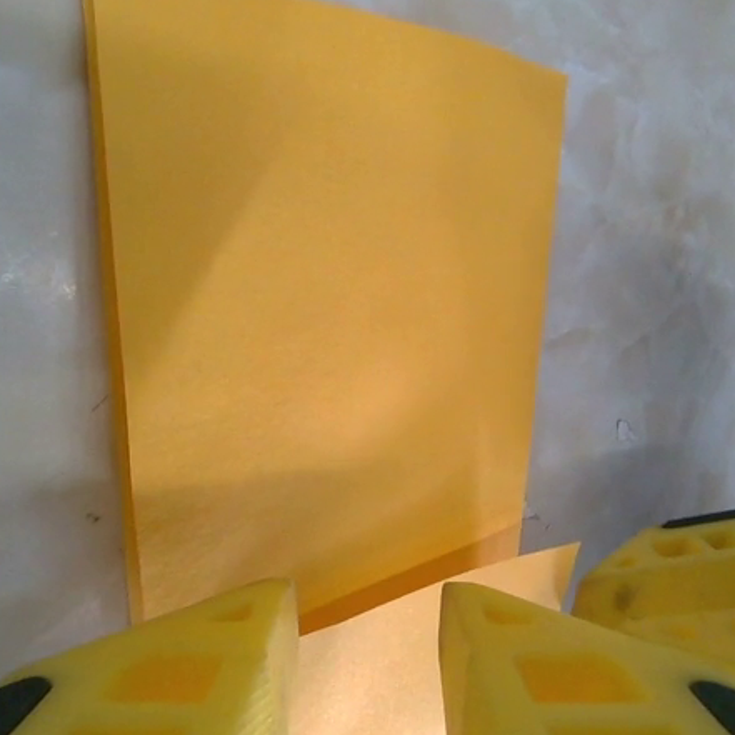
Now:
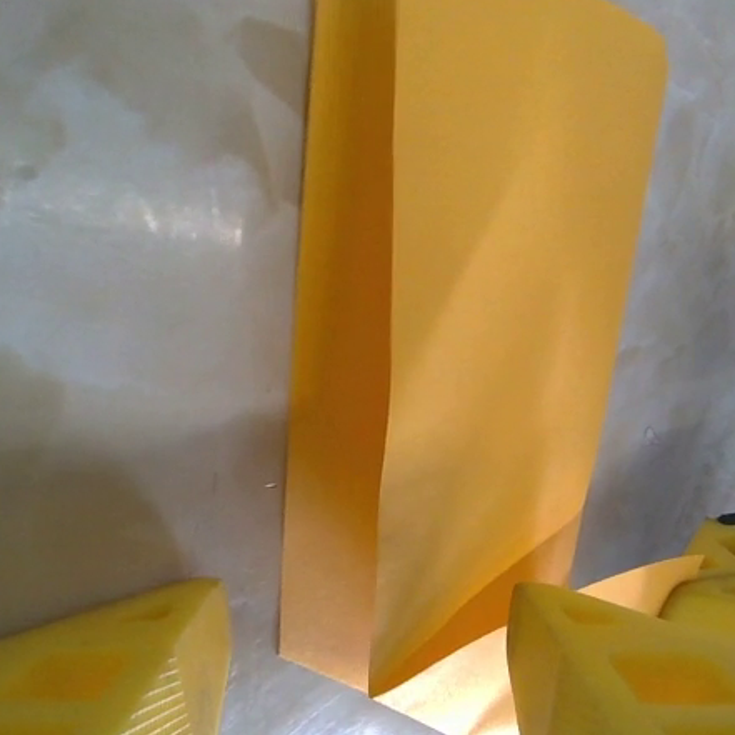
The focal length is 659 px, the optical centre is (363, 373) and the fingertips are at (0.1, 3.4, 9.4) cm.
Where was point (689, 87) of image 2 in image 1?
[599, 71]
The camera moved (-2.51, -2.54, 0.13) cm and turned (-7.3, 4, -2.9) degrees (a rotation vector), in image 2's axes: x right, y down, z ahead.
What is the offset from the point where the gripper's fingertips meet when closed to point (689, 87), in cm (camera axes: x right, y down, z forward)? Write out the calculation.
Match in image 1: (599, 71)
Lens distortion: small
Corrected for the turn = (599, 71) rotated by (7.3, -4, 2.9) degrees = (580, -16)
Disparity in x = 580 - 689 = -109 px
Pixels from centre = 580 - 363 = 217 px
Depth = (focal length × move right - pixels from centre × move ahead) / disparity = (659 × (-2.51) - 217 × 0.13) / (-109) = (-1654.09 - 28.21) / (-109) = -1682.3 / (-109) = 15.4 cm
Right of the camera = (x - centre x) × depth / focal length = (689 - 363) × 15.4 / 659 = 7.6 cm
Down from the camera = (y - centre y) × depth / focal length = (87 - 373) × 15.4 / 659 = -6.7 cm
From the fingertips = (right, down, depth) - fingertips = (7.6, -6.7, 15.4) - (0.1, 3.4, 9.4) = (7.5, -10.1, 6.0) cm
Between the fingers? no
